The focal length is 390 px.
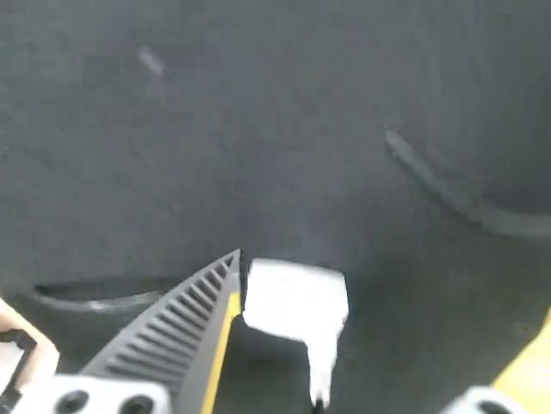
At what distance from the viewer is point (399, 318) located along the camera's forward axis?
216 millimetres

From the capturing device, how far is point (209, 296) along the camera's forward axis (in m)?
0.111

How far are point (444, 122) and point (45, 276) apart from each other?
0.706 feet

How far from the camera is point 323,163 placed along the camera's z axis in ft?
0.576

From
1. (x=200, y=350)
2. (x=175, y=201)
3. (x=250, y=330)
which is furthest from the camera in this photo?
(x=250, y=330)

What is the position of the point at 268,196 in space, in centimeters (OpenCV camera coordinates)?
(0.1, -0.3, 18.5)

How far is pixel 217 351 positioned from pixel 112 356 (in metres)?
0.024

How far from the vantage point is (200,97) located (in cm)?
16.5

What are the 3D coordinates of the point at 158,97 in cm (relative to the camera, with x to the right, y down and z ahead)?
(-4.5, -4.4, 16.6)

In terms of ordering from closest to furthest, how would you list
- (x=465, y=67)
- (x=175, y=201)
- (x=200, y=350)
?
(x=200, y=350) → (x=465, y=67) → (x=175, y=201)

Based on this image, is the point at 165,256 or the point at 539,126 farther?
the point at 165,256

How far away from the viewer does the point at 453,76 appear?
0.156m

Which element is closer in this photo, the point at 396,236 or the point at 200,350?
the point at 200,350

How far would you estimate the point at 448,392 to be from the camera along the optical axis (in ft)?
0.795

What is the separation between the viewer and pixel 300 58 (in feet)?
0.510

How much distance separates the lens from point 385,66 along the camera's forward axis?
156 millimetres

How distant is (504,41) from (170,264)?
7.06 inches

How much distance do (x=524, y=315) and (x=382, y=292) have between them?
78mm

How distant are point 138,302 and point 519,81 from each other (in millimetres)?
211

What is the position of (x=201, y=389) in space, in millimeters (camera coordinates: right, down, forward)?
(-13, 38, 81)

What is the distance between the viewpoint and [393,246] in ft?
0.637

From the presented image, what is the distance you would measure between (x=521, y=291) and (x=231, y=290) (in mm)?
168
